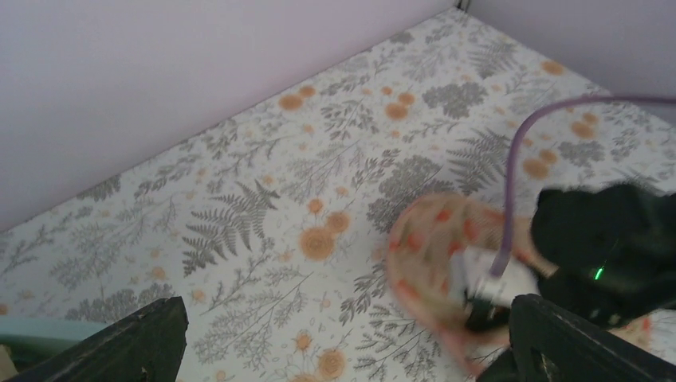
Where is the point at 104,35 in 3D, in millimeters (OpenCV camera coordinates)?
(-251, -165, 363)

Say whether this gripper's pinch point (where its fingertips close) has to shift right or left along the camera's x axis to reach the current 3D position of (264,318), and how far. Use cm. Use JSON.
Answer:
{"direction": "left", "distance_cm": 8.6}

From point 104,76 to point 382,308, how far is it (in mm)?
418

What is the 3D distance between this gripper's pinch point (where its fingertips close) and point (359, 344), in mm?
314

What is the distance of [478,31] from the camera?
29.51 inches

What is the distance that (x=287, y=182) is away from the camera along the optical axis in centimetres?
49.4

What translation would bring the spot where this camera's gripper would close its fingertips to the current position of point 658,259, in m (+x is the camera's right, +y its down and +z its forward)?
(0.190, 0.007, 0.110)

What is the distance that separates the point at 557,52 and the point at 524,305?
82.8cm

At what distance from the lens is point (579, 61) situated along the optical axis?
703 millimetres

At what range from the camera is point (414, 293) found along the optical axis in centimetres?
38.5

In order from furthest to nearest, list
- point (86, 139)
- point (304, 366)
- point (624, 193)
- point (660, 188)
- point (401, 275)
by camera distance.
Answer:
point (660, 188), point (86, 139), point (401, 275), point (304, 366), point (624, 193)

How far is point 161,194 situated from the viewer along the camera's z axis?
470mm

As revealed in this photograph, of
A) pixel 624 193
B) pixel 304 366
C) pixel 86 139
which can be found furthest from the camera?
pixel 86 139

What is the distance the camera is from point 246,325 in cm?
38.2

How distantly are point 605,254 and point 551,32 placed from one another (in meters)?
0.697

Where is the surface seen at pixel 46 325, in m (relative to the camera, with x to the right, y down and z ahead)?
(-0.206, 0.095, 0.240)

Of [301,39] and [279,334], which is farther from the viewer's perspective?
[301,39]

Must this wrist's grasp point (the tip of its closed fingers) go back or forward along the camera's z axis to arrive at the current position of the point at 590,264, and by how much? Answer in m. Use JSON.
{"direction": "forward", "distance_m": 0.112}

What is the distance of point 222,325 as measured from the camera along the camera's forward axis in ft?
1.246

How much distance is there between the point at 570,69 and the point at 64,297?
91.3cm

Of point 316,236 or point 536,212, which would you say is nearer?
point 536,212

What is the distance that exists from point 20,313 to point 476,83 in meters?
0.745

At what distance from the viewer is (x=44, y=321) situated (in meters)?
0.241

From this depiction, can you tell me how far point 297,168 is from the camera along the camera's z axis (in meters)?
0.509

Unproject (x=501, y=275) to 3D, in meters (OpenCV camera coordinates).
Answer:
(0.136, 0.072, 0.289)

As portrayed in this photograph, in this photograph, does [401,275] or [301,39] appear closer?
[401,275]

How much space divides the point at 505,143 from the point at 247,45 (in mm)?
432
